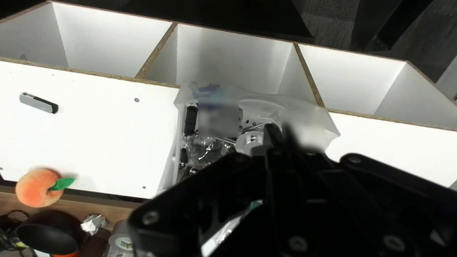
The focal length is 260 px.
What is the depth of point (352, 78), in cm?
73.0
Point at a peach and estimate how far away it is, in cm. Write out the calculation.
Pixel: (35, 182)
Edge pixels: (33, 170), (43, 206)
Span in the image = sqrt((43 - 33)**2 + (206 - 170)**2) = 37 px
Physical span ~ 7.4 cm
Depth = focal length * physical span / span in the image = 260 * 7.4 / 37 = 52.0 cm
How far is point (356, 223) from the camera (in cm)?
7.7
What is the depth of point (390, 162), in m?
0.490
